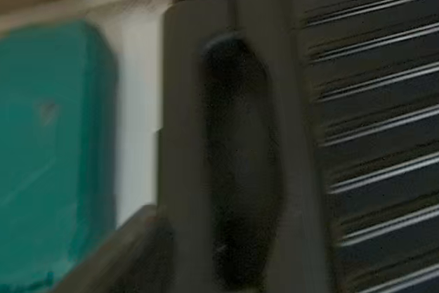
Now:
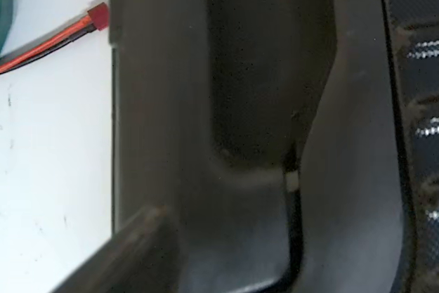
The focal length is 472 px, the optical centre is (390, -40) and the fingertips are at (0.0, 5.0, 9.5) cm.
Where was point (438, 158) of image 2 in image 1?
[357, 261]
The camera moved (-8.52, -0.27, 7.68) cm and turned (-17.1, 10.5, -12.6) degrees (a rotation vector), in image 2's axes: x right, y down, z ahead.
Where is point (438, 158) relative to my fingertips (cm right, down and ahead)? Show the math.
In image 1: (357, 261)
Lens distortion: small
With the camera's turn undone = (357, 261) rotated by (17.1, -10.5, 12.6) degrees = (232, 77)
Disparity in x = 232 − 438 = -206 px
Pixels from centre = 232 − 390 = -158 px
Depth = (focal length × move right − pixels from centre × move ahead) ÷ disparity = (472 × (-8.52) − (-158) × 7.68) ÷ (-206) = (-4021.44 − (-1213.44)) ÷ (-206) = -2808 ÷ (-206) = 13.6 cm
Right of the camera ≈ 1.4 cm
Down from the camera ≈ 5.3 cm
From the fingertips = (right, down, depth) − fingertips = (1.4, 5.3, 13.6) − (0.0, 5.0, 9.5) = (1.4, 0.3, 4.1) cm
Between the fingers? no
